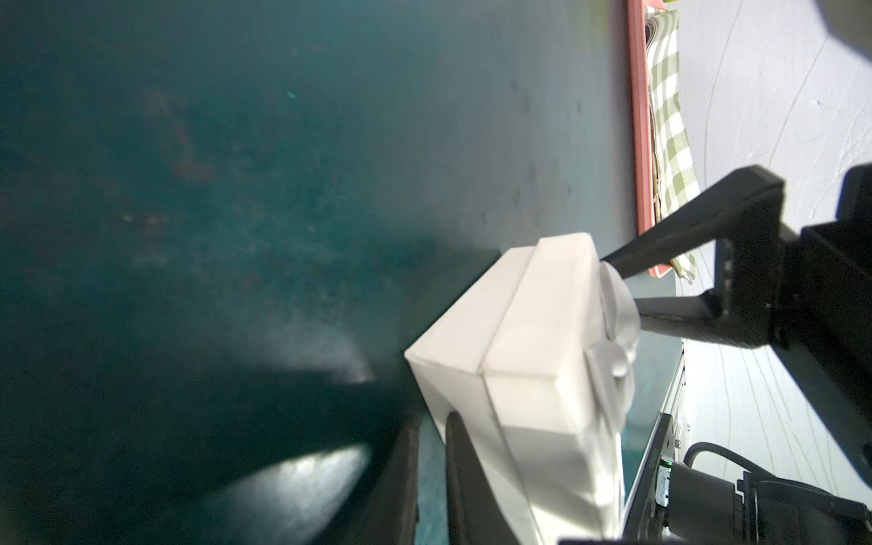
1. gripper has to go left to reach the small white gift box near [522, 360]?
No
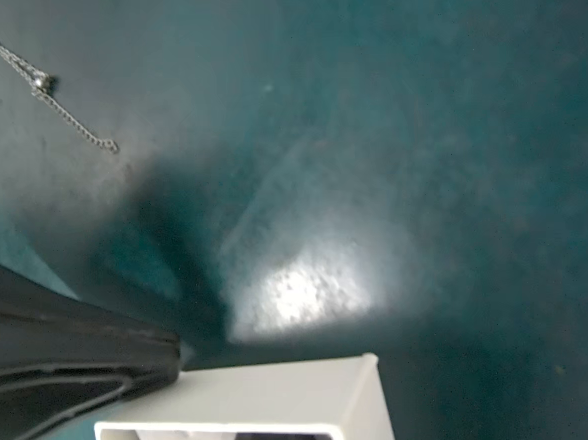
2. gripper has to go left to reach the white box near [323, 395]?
No
